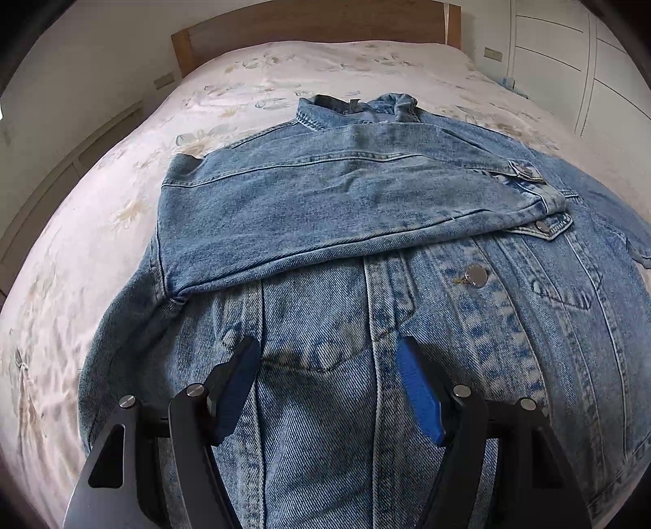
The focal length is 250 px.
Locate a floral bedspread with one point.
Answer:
[101,228]

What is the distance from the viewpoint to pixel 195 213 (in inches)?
7.66

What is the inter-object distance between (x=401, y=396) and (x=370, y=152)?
211mm

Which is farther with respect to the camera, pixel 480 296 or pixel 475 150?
pixel 475 150

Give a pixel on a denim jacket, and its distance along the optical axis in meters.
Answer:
(366,228), 0.161 meters

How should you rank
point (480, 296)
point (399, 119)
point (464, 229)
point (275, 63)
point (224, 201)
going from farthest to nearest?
point (275, 63) > point (399, 119) > point (224, 201) > point (464, 229) > point (480, 296)

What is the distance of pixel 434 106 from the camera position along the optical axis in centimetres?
35.2

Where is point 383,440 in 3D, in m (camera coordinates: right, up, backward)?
(0.025, -0.074, -0.090)

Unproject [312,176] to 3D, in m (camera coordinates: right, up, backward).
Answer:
(-0.012, 0.083, -0.205)

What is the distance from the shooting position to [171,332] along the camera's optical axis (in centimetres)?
13.4

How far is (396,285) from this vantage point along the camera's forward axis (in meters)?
0.14

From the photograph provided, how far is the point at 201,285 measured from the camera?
0.467 ft

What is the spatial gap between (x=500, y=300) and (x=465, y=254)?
0.04m

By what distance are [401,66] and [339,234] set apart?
101.0 cm

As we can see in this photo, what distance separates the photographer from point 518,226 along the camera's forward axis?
0.16 meters

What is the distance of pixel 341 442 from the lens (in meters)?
0.09

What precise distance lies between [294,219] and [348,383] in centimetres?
12.0

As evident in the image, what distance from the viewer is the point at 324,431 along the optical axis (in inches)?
3.67

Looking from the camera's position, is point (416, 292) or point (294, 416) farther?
point (416, 292)
